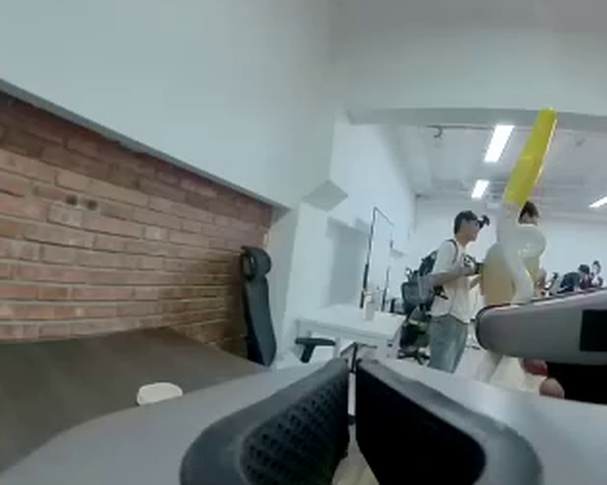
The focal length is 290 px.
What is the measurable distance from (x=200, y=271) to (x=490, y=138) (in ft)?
12.003

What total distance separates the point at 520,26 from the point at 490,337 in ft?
7.346

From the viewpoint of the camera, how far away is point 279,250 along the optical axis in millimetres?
1803

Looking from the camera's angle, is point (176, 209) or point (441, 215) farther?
point (441, 215)

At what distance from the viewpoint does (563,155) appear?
120.17 inches

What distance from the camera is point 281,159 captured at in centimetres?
160.0

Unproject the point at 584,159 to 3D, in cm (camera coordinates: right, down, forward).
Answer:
(404.3, -115.2, 294.4)

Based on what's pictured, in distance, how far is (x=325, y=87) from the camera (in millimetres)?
1878

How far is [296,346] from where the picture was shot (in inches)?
71.22

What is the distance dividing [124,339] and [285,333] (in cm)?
95.9

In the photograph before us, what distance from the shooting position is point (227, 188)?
4.836 feet

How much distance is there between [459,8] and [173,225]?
222.3 centimetres

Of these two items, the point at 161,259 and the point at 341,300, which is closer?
the point at 161,259

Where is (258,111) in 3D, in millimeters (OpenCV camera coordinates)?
(-237, -642, 1355)

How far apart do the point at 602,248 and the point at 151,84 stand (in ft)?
20.853

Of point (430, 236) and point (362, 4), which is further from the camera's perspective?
point (430, 236)

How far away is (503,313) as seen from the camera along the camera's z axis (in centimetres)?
12.5

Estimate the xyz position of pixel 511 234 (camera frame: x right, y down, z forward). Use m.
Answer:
(0.122, -0.003, 0.146)

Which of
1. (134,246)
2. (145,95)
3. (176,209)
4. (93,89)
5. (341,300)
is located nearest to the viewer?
(93,89)

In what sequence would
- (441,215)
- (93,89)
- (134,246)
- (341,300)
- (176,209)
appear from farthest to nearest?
(441,215) > (341,300) > (176,209) > (134,246) > (93,89)

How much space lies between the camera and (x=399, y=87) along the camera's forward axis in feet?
5.362

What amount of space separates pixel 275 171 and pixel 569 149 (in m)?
4.093

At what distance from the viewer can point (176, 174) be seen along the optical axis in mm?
1197
